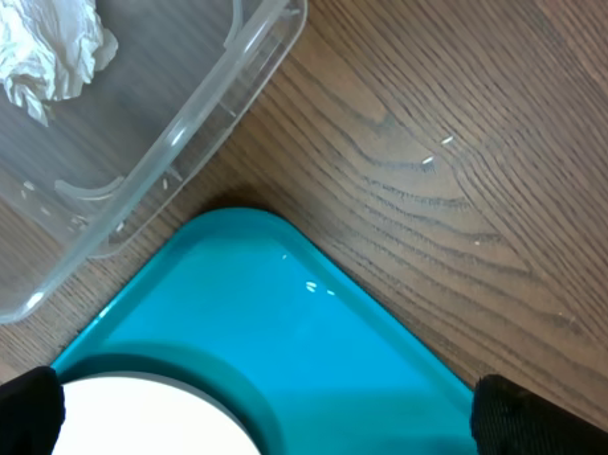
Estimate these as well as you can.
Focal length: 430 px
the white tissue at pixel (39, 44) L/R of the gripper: Left.
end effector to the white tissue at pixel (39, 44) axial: 5 in.
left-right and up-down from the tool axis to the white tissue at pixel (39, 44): Left 4 in, up 3 in.
